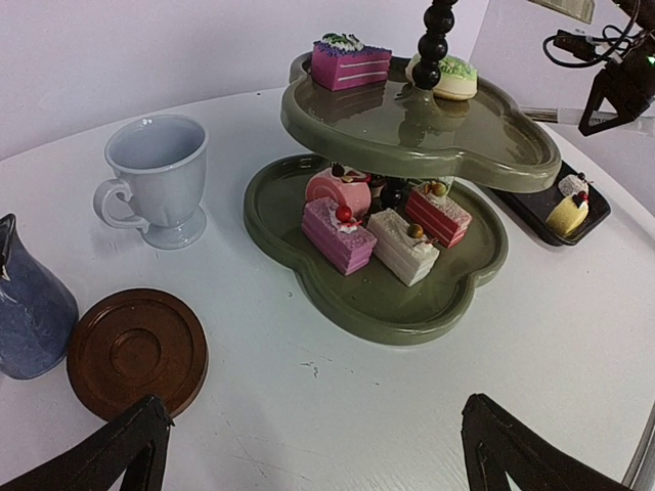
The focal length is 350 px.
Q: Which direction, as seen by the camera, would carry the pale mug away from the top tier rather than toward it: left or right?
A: left
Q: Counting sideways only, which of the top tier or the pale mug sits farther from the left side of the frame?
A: the top tier
